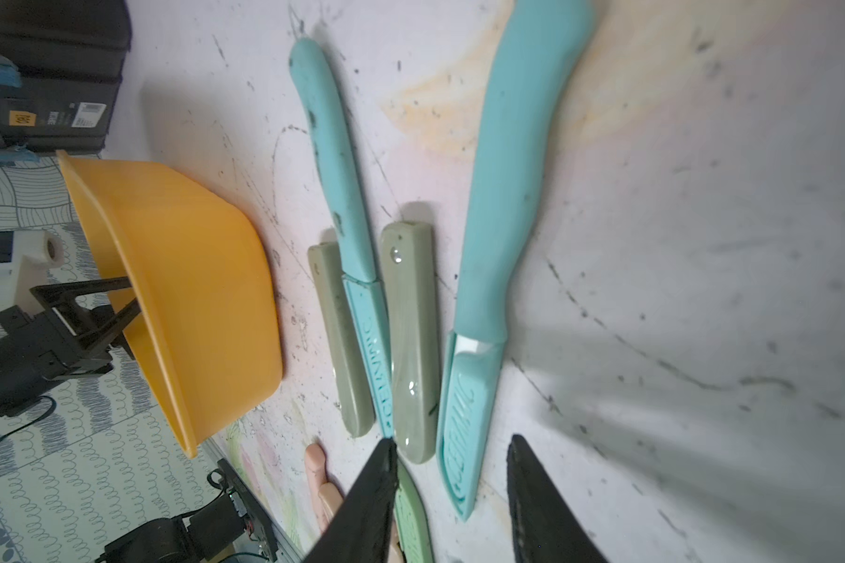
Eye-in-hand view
- Relative to my gripper, is the teal fruit knife @ column 549, row 26 on the left or the right? Return JSON.
- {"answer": "right"}
- In the wrist image, what vertical offset does the teal fruit knife @ column 549, row 26 have from the end effector's pointing axis (cm)? Round it. Return JSON. Use signs: + is down.
- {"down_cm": -10}
- Going 3 centimetres along the direction the fingers point: short of the teal fruit knife @ column 549, row 26 still? Return JSON.
- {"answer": false}
